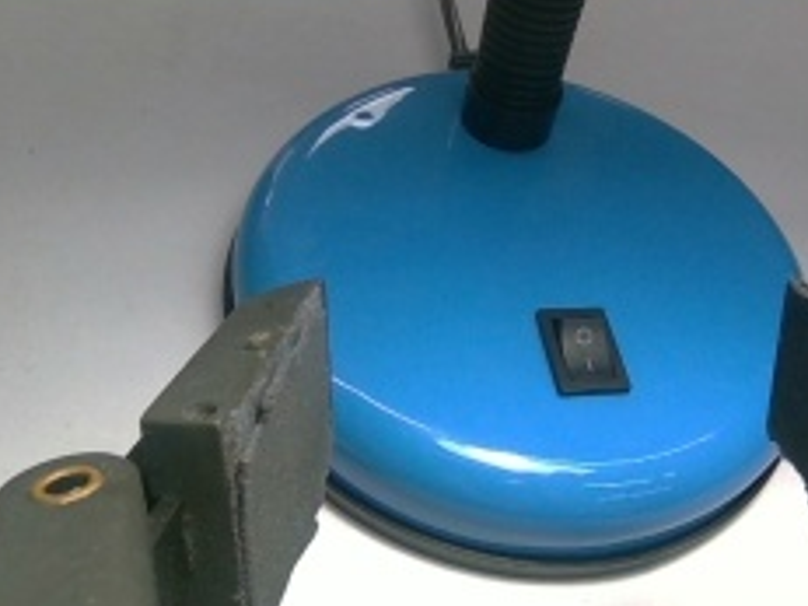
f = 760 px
the black rocker switch seen at (585, 366) real width ... 1.4 centimetres.
depth reading for the black rocker switch seen at (585, 366) ... 15.1 centimetres.
